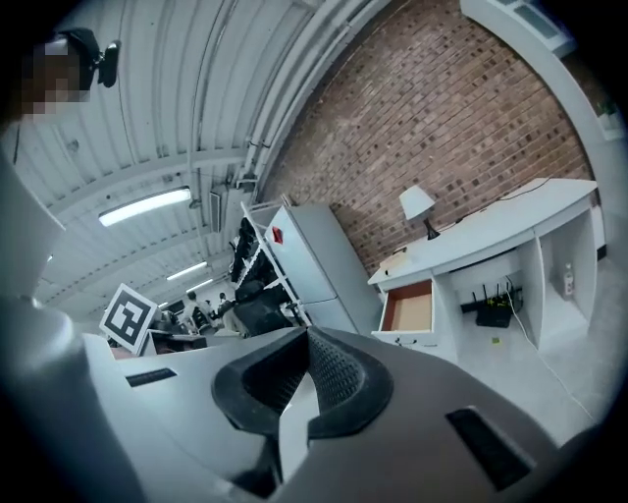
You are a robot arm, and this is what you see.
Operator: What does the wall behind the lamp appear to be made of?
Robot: Brick.
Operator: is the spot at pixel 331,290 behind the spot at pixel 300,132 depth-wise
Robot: No
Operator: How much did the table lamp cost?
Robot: Can't tell from the photo.
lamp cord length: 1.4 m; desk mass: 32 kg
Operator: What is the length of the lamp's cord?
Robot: The lamp's cord is 1.4 m long.
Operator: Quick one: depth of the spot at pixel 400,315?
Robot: 0.77 metres from the camera.
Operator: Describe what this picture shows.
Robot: A fisheye view past a dark gripper shows a room with a white desk that has an open drawer, a lamp, a tall white cabinet-like unit, a brick wall and a ceiling with long lights.
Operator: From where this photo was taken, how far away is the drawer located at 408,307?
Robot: Depth: 0.77 metres.
